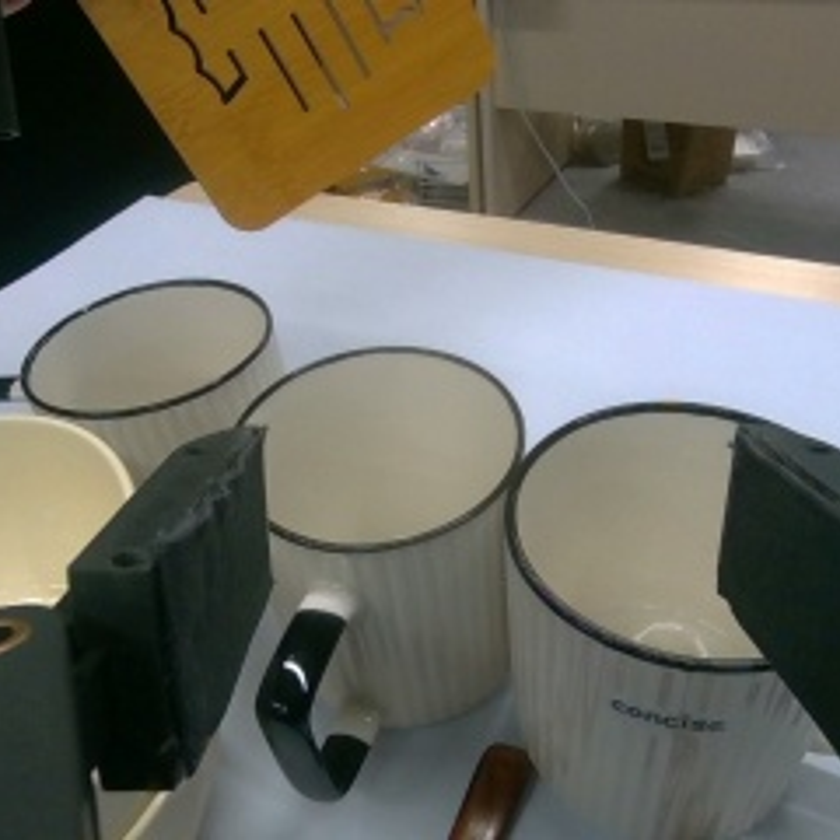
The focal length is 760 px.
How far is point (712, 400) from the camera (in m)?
0.365
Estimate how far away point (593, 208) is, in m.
2.039
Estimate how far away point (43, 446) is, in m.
0.208
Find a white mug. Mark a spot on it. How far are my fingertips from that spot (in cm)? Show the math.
Where the fingertips would meet: pixel (487, 465), depth ~ 11.2 cm
White mug: pixel (393, 425), depth ~ 26.7 cm
Forward = object depth - fingertip depth = 26.7 - 11.2 = 15.5 cm
Right of the fingertips ~ -2.0 cm
Down from the fingertips ~ -0.5 cm
Total distance = sqrt(forward**2 + right**2 + down**2) = sqrt(15.5**2 + (-2.0)**2 + (-0.5)**2) = 15.6 cm
